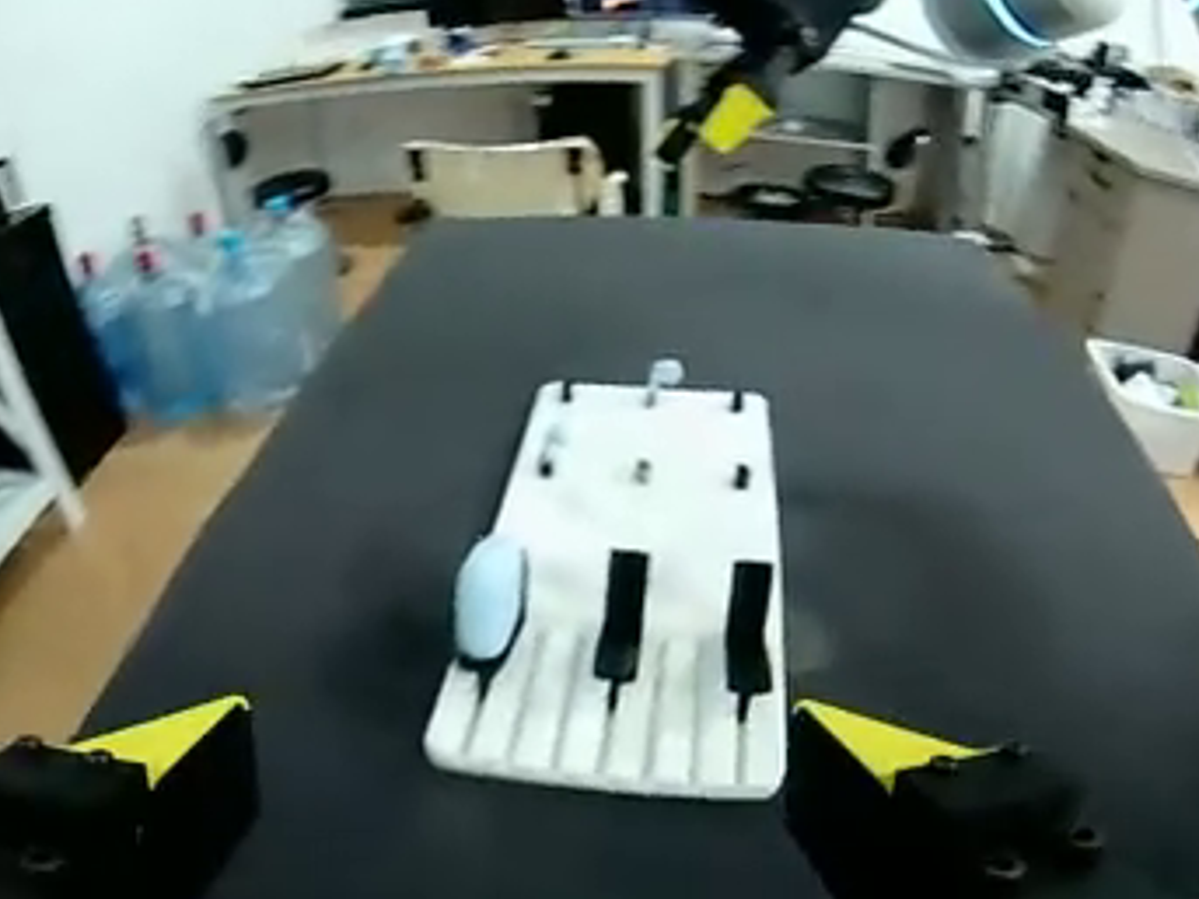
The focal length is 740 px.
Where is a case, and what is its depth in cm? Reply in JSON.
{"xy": [491, 599], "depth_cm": 31.4}
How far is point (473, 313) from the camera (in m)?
0.650
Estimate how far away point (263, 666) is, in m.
0.356
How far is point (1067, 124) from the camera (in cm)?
150.9
